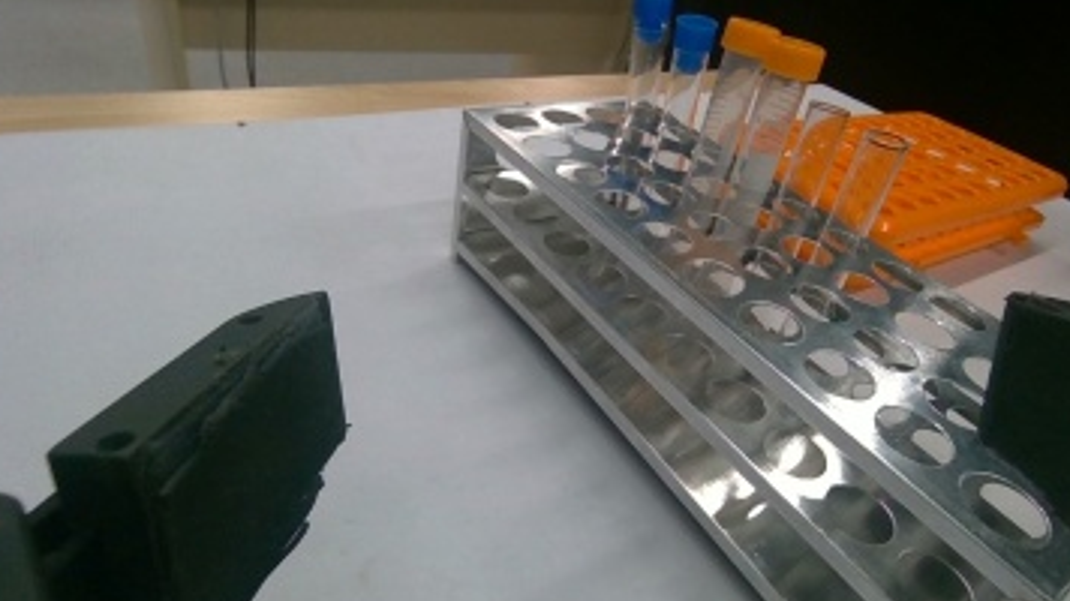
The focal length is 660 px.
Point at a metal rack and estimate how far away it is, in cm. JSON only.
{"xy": [779, 371], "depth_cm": 16.5}
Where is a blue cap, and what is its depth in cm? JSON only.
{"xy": [695, 25], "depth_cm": 26.1}
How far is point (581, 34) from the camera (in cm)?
188.1
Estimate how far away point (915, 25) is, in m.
1.228
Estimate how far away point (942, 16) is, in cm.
118.3
